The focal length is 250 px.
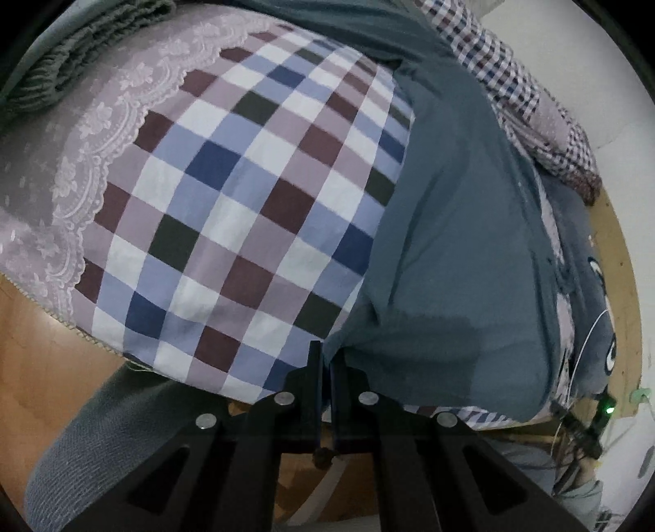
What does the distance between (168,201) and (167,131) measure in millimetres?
55

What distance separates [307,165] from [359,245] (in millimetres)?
72

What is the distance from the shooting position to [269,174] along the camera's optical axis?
0.159 meters

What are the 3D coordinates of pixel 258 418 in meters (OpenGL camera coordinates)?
(-0.019, -0.040, -0.065)

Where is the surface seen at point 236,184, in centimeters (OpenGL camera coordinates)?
(-5.8, 6.6, -15.2)

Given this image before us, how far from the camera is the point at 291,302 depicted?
17.0 cm

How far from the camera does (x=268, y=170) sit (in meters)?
0.159

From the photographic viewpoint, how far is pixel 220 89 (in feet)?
0.460

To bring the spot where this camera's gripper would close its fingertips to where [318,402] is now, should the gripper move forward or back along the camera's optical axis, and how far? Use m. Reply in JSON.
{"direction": "back", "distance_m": 0.053}

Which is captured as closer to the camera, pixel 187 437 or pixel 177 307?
pixel 187 437

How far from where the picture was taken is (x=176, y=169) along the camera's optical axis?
13.4 cm

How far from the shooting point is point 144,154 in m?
0.123

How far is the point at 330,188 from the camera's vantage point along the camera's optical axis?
0.178 metres

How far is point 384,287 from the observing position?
0.183 meters

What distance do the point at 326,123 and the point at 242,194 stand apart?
9.7 centimetres

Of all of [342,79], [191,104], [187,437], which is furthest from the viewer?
[342,79]

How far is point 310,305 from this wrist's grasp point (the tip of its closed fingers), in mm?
49

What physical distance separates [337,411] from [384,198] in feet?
0.575

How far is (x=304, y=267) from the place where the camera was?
17.2cm

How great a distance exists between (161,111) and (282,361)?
8.18 inches

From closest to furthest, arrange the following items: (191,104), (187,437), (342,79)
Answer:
(187,437), (191,104), (342,79)

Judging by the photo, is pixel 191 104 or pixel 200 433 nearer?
pixel 200 433

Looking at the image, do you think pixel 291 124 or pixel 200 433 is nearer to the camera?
pixel 200 433

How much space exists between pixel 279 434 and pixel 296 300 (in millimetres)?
113

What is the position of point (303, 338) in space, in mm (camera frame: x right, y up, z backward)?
(-14, -39, -174)

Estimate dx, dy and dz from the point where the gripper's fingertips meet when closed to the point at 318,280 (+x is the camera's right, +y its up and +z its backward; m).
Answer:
(-0.003, 0.037, -0.045)

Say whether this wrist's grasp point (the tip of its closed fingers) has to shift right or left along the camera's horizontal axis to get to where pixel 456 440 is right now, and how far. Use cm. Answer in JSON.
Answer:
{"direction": "right", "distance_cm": 3.6}
